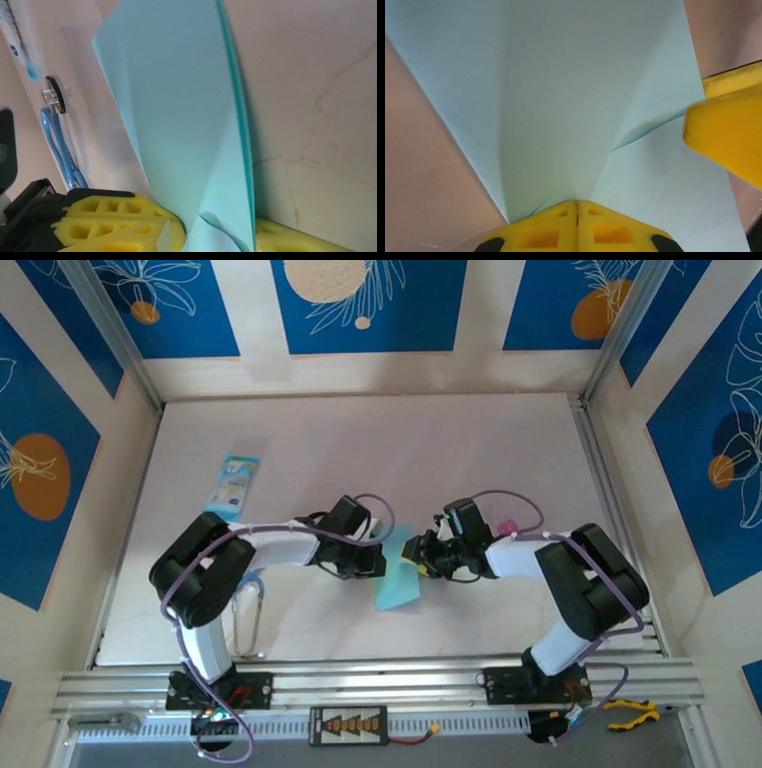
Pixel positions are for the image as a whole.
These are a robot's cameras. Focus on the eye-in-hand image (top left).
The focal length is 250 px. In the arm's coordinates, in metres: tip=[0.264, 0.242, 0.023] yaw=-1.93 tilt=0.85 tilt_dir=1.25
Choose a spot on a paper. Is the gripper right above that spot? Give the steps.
Paper: pixel (186, 113)
Going straight down, the gripper lands at: (225, 217)
Gap right in the image ≈ -0.026 m
Gap up in the image ≈ 0.035 m
Image right, in the arm's axes = (cos(yaw), sin(yaw)) = (cos(-1.93), sin(-1.93)) = (-0.352, -0.936)
Image up, in the arm's axes = (-sin(yaw), cos(yaw)) = (0.936, -0.352)
Move = gap right * image right + gap up * image up = -0.026 * (-0.352, -0.936) + 0.035 * (0.936, -0.352) = (0.042, 0.012) m
Target = tip + move = (0.264, 0.242) + (0.042, 0.012) = (0.306, 0.254) m
Length of the move = sqrt(0.042^2 + 0.012^2) = 0.044 m
Lined up (within 0.02 m)? 0.044 >= 0.02, so no
